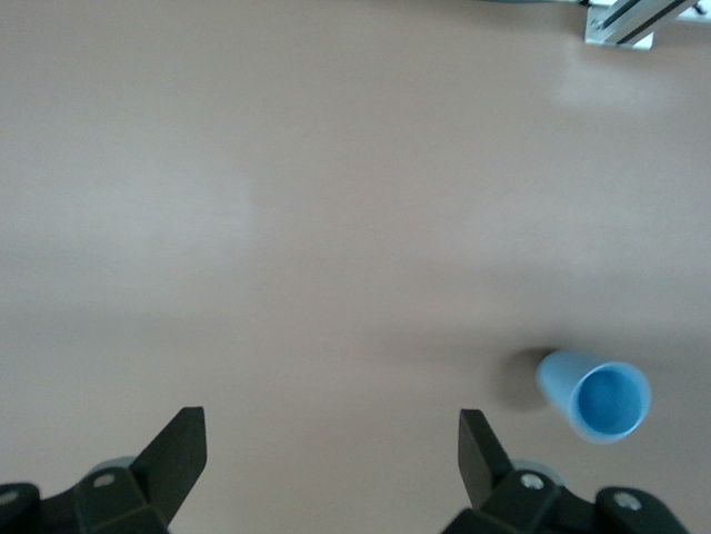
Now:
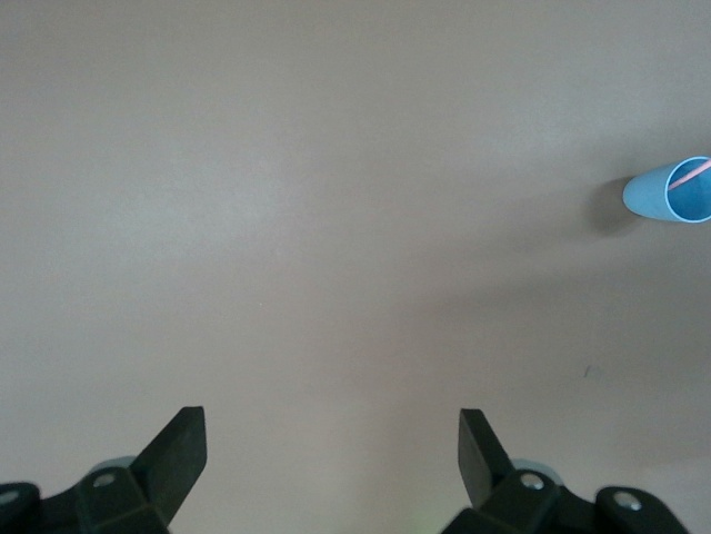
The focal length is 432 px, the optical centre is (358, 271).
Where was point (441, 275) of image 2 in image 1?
[311, 408]
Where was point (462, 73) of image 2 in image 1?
[391, 186]
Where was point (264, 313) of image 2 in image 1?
[90, 400]
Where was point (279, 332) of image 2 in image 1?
[102, 426]
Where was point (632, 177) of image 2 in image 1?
[554, 350]
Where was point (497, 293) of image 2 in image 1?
[372, 445]
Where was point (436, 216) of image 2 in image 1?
[321, 339]
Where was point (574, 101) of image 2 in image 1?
[511, 251]
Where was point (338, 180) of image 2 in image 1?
[216, 269]
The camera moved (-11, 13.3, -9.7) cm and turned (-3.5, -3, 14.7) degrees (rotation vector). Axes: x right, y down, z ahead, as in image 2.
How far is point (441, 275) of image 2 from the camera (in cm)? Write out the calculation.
In image 1: (311, 408)
Lens distortion: small
With the camera's turn undone = (311, 408) rotated by (3.5, 3, -14.7) degrees = (366, 384)
Parallax in y = 384 - 275 = 109 px
Pixels from centre = 384 - 271 = 113 px
Depth = (focal length · move down - pixels from centre · move ahead) / parallax = (432 · 13.3 - 113 · (-9.7)) / 109 = (5745.6 - (-1096.1)) / 109 = 6841.7 / 109 = 62.8 cm
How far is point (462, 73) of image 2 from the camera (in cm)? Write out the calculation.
In image 1: (391, 186)
Lens distortion: small
With the camera's turn undone = (391, 186) rotated by (3.5, 3, -14.7) degrees = (388, 149)
Parallax in y = 149 - 73 = 76 px
Pixels from centre = 149 - 271 = -122 px
Depth = (focal length · move down - pixels from centre · move ahead) / parallax = (432 · 13.3 - (-122) · (-9.7)) / 76 = (5745.6 - 1183.4) / 76 = 4562.2 / 76 = 60.0 cm
